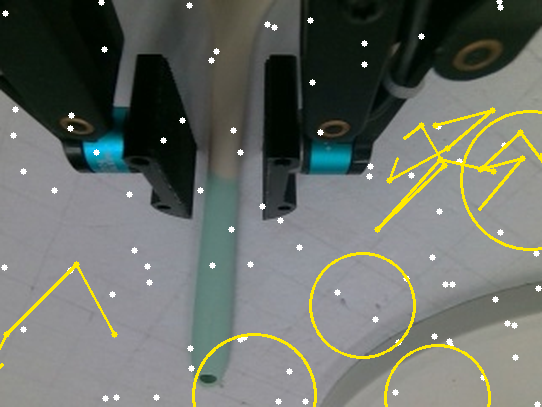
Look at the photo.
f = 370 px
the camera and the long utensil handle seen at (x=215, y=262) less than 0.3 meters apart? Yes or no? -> Yes
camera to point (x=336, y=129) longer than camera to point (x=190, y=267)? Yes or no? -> No
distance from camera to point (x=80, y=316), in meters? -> Around 0.145 meters
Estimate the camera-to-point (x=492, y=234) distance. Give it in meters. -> Around 0.122 meters
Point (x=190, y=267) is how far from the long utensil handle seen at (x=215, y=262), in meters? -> Around 0.012 meters
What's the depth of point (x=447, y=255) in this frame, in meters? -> Around 0.127 meters
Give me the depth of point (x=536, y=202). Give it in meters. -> Around 0.115 meters
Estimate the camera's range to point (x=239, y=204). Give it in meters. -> Around 0.116 meters
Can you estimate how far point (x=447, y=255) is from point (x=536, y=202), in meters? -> Around 0.031 meters
